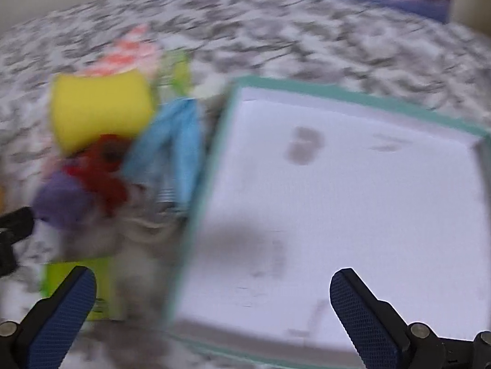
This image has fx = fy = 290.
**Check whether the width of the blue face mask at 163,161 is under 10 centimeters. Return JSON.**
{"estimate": true}

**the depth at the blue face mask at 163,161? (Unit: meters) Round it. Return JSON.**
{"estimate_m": 0.22}

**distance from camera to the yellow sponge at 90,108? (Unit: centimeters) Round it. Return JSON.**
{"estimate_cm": 22}

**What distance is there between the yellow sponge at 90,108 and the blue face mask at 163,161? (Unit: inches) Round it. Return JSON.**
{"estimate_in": 3}

